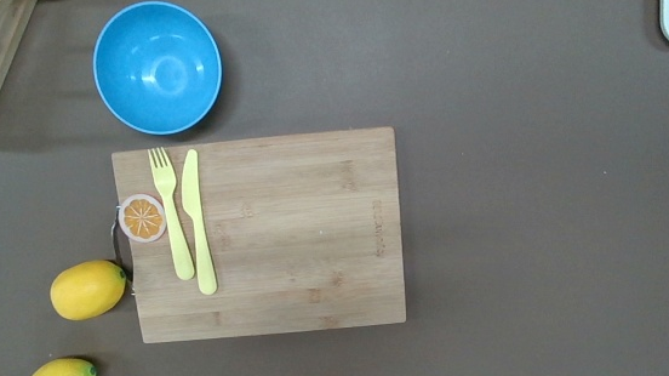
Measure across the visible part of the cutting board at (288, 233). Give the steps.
Physical size ~ 32.3 cm
Edge pixels: (131, 246), (399, 224)
Apparent size = sqrt((399 - 131)**2 + (246 - 224)**2) = 269 px
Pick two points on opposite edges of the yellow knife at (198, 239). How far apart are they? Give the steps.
Physical size ~ 16.8 cm
Edge pixels: (186, 155), (207, 294)
Apparent size = sqrt((207 - 186)**2 + (294 - 155)**2) = 141 px
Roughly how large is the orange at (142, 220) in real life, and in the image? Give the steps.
Physical size ~ 5.7 cm
Edge pixels: (142, 194), (142, 241)
Apparent size = 241 - 194 = 47 px
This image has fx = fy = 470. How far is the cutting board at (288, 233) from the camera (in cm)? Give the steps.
Depth = focal length * physical size / apparent size = 470 * 32.3 / 269 = 56.4 cm
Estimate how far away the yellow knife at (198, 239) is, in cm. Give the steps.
Depth = focal length * physical size / apparent size = 470 * 16.8 / 141 = 56.0 cm
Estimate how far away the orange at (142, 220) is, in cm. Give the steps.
Depth = focal length * physical size / apparent size = 470 * 5.7 / 47 = 57.0 cm
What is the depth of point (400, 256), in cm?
56.6
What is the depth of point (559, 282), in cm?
58.3
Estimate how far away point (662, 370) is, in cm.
60.2
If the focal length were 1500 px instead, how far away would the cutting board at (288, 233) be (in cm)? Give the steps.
Depth = focal length * physical size / apparent size = 1500 * 32.3 / 269 = 180.1 cm
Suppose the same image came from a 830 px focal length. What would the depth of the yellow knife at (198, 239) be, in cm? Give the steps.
Depth = focal length * physical size / apparent size = 830 * 16.8 / 141 = 98.9 cm
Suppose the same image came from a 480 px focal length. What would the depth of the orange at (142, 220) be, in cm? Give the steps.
Depth = focal length * physical size / apparent size = 480 * 5.7 / 47 = 58.2 cm
